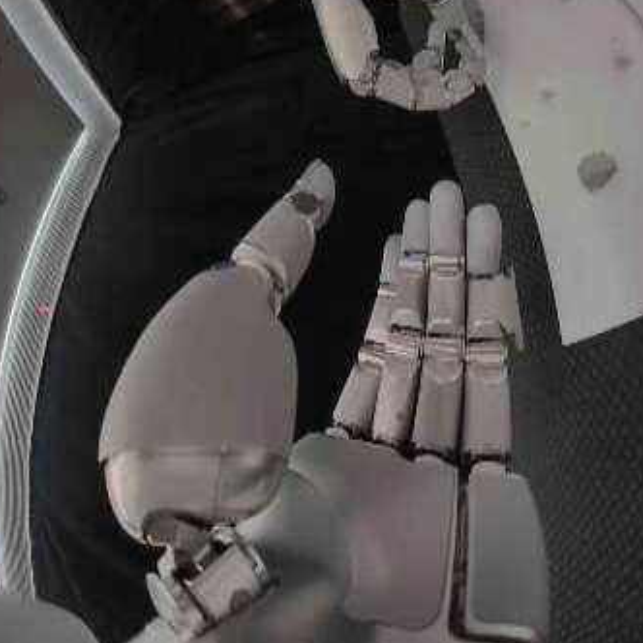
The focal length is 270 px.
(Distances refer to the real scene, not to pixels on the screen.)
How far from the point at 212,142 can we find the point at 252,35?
0.626 metres

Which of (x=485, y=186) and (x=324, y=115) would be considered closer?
(x=485, y=186)

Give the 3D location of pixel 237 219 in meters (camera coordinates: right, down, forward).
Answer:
(-0.319, -0.303, 0.935)

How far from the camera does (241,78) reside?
1.217 metres

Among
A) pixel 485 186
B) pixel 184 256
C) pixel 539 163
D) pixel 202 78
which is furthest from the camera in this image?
pixel 202 78

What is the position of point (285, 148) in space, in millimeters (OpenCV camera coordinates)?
(-147, -565, 978)

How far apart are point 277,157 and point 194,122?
0.686 metres

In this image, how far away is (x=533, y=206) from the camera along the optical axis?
0.177m

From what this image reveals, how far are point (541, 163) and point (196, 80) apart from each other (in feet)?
6.342

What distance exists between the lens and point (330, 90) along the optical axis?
1.010 meters

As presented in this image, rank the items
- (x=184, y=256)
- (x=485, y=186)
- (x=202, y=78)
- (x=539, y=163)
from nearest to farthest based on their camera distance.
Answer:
(x=539, y=163) < (x=485, y=186) < (x=184, y=256) < (x=202, y=78)

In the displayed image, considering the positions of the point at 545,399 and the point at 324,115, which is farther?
the point at 324,115

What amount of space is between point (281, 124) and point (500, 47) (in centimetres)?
105.0

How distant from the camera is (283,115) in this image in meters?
1.036

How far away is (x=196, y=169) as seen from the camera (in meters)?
1.080

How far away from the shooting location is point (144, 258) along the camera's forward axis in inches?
39.51

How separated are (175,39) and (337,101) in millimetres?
1083

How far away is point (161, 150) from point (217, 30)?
2.135ft

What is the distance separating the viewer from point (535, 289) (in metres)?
0.197

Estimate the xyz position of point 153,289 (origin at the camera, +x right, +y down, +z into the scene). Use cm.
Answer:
(-67.9, -9.0, 94.2)

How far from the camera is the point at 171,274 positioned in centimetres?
94.1

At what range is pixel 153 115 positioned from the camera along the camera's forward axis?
4.513ft

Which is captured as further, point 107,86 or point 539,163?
point 107,86
